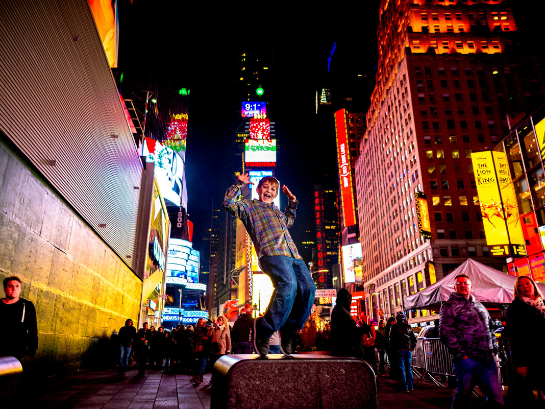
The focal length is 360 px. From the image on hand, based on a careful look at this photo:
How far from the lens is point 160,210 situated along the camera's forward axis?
101ft

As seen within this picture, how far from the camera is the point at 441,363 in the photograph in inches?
331

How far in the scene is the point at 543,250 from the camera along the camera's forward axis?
81.7 feet

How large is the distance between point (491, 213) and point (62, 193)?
29.2 metres

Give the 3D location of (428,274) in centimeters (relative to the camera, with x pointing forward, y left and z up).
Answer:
(4885, -2158, -964)

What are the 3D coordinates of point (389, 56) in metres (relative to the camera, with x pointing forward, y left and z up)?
(76.35, -25.21, 31.70)

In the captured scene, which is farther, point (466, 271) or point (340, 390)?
point (466, 271)

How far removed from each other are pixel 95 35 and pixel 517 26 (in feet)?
274

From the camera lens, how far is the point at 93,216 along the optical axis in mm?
12558

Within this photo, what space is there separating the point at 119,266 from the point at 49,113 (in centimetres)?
1032

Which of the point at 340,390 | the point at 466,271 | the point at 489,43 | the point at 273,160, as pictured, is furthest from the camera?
the point at 489,43

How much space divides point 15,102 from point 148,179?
17701mm

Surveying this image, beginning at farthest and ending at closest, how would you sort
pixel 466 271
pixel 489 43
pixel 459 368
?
pixel 489 43 → pixel 466 271 → pixel 459 368

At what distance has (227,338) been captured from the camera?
993cm

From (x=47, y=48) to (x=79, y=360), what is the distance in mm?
9090

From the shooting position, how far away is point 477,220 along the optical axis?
54.0 meters

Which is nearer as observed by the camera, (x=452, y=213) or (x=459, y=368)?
(x=459, y=368)

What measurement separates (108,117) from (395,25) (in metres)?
77.9

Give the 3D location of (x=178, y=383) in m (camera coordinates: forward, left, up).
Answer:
(9.23, 2.40, -4.59)

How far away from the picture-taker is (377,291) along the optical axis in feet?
253

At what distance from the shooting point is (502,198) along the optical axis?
92.2 ft

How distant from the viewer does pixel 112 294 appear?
15.9 m
